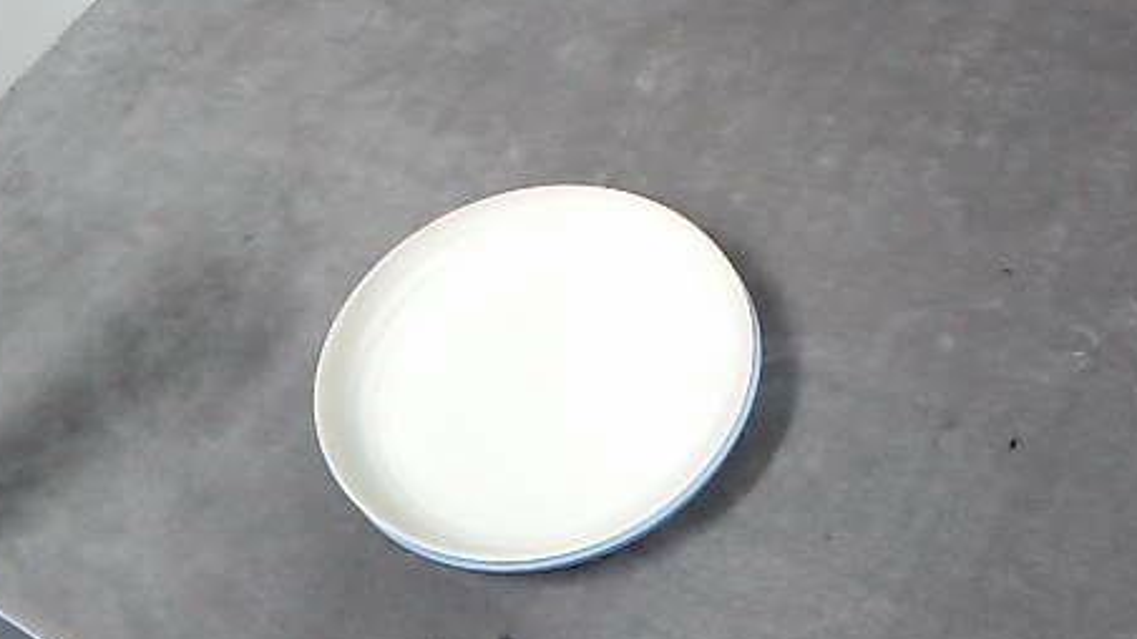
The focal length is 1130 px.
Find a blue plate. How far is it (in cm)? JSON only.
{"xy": [710, 466], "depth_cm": 44.9}
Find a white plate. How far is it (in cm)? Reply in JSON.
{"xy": [534, 368], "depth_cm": 53.0}
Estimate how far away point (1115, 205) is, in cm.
48.5
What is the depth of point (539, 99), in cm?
65.8
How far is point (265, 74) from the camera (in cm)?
77.2
